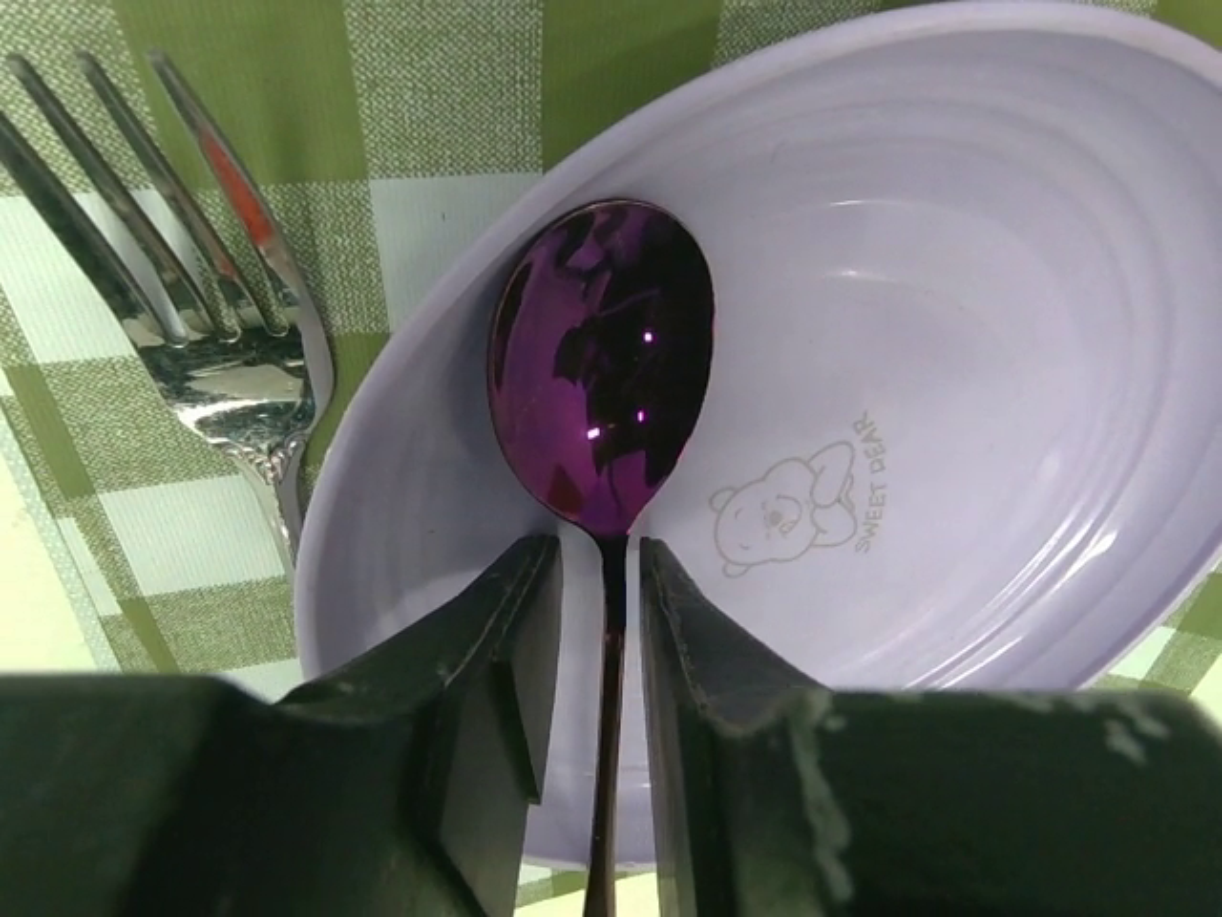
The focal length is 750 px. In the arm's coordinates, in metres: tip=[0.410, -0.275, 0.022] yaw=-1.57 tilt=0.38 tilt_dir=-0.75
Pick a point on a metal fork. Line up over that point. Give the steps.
Metal fork: pixel (239, 363)
Spot straight below the gripper: (596, 547)
Gap right in the image ≈ -0.055 m
Gap up in the image ≈ 0.046 m
Image right, in the arm's axes = (cos(yaw), sin(yaw)) = (cos(-1.57), sin(-1.57)) = (0.001, -1.000)
Image up, in the arm's axes = (-sin(yaw), cos(yaw)) = (1.000, 0.001)
Move = gap right · image right + gap up · image up = -0.055 · (0.001, -1.000) + 0.046 · (1.000, 0.001) = (0.046, 0.055) m
New position = tip + move = (0.410, -0.275) + (0.046, 0.055) = (0.456, -0.220) m
Distance to move = √(0.046² + 0.055²) = 0.072 m
Lined up before moving (within 0.02 m)? 0.072 ≥ 0.02, so no
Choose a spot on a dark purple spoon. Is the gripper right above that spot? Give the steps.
Dark purple spoon: pixel (600, 348)
Spot straight below the gripper: (596, 547)
Gap right in the image ≈ -0.001 m
Gap up in the image ≈ 0.049 m
Image right, in the arm's axes = (cos(yaw), sin(yaw)) = (cos(-1.57), sin(-1.57)) = (0.001, -1.000)
Image up, in the arm's axes = (-sin(yaw), cos(yaw)) = (1.000, 0.001)
Move = gap right · image right + gap up · image up = -0.001 · (0.001, -1.000) + 0.049 · (1.000, 0.001) = (0.049, 0.001) m
New position = tip + move = (0.410, -0.275) + (0.049, 0.001) = (0.459, -0.274) m
Distance to move = √(0.049² + 0.001²) = 0.049 m
Lined up (within 0.02 m)? 0.049 ≥ 0.02, so no
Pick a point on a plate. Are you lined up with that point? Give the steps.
Plate: pixel (948, 476)
Spot straight below the gripper: (596, 547)
Gap right in the image ≈ 0.080 m
Gap up in the image ≈ 0.002 m
Image right, in the arm's axes = (cos(yaw), sin(yaw)) = (cos(-1.57), sin(-1.57)) = (0.001, -1.000)
Image up, in the arm's axes = (-sin(yaw), cos(yaw)) = (1.000, 0.001)
Move = gap right · image right + gap up · image up = 0.080 · (0.001, -1.000) + 0.002 · (1.000, 0.001) = (0.002, -0.080) m
New position = tip + move = (0.410, -0.275) + (0.002, -0.080) = (0.412, -0.355) m
Distance to move = √(0.002² + (-0.080)²) = 0.080 m
Lined up (within 0.02 m)? 0.080 ≥ 0.02, so no
